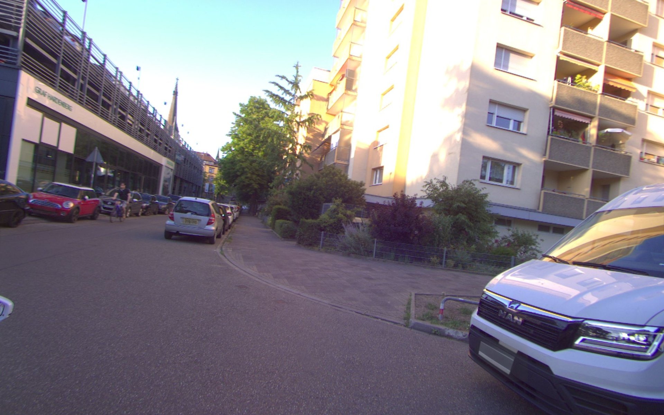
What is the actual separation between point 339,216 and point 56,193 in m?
11.5

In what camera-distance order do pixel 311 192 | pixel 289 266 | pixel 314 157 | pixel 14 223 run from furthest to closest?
pixel 314 157
pixel 311 192
pixel 14 223
pixel 289 266

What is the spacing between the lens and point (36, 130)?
16.4 metres

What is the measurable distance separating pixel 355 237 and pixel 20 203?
35.6 feet

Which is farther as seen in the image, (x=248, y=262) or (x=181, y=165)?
(x=181, y=165)

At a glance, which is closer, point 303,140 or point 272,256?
point 272,256

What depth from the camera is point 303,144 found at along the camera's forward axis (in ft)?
114

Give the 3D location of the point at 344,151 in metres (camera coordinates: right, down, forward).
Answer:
(0.90, -5.14, 27.83)

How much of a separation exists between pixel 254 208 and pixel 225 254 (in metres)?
44.3

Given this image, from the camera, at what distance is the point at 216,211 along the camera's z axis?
13.1m

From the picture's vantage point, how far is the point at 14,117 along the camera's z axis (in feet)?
51.5

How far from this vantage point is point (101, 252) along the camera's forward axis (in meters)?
8.20

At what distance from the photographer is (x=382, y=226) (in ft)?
42.1

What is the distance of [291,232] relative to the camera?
1698 centimetres

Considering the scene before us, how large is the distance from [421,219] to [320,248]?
4.30 m

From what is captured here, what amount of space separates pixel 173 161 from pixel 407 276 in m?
44.5

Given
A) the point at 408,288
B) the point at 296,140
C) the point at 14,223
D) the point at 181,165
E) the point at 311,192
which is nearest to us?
the point at 408,288

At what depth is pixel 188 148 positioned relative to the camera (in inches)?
2196

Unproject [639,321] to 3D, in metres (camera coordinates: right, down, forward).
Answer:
(2.12, 0.70, 2.36)

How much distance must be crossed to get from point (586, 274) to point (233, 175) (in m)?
48.6

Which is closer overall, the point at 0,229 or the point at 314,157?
the point at 0,229

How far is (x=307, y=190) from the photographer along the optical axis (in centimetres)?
1779

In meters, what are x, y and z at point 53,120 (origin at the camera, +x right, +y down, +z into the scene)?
(-14.41, -4.75, 17.52)
